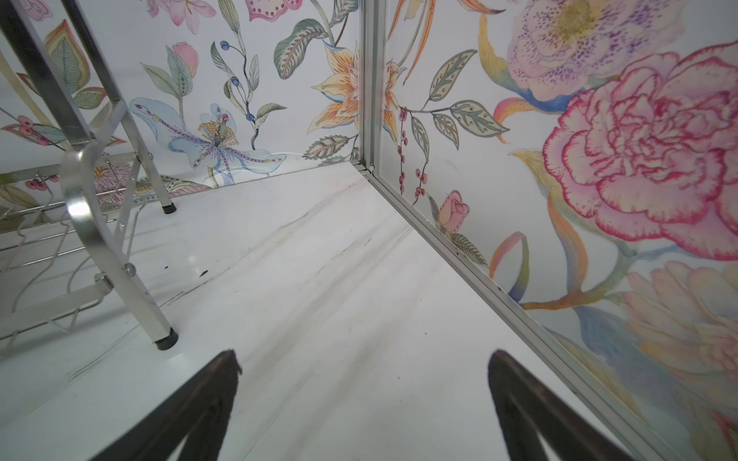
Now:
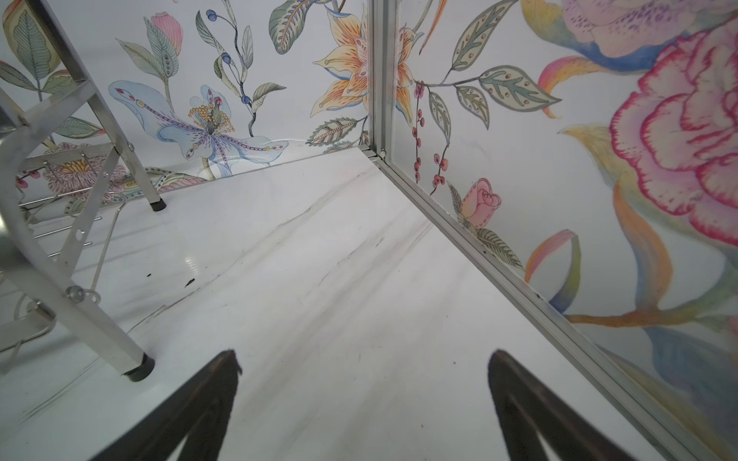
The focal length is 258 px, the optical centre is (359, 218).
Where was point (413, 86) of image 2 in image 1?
[398, 111]
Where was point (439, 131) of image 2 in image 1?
[420, 149]
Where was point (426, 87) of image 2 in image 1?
[408, 112]
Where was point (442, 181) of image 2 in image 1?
[422, 193]
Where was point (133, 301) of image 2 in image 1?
[153, 288]
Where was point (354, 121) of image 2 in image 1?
[346, 138]
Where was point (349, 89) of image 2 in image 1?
[343, 111]
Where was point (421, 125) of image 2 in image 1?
[405, 144]
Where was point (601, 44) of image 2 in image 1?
[533, 90]
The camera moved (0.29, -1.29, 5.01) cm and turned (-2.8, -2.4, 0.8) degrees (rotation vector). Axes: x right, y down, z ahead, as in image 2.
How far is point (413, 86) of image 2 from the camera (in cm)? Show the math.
In image 1: (398, 111)
Lens distortion: small, but non-square pixels can throw off triangulation
Depth by eye ≈ 40.0 cm
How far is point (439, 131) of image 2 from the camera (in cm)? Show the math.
In image 1: (420, 149)
Lens distortion: small
With the camera's turn undone = (420, 149) rotated by (2.8, 2.4, -0.8) degrees = (431, 134)
Disparity in x = 431 - 439 = -8 px, too small to triangulate
Depth by eye ≈ 36.9 cm
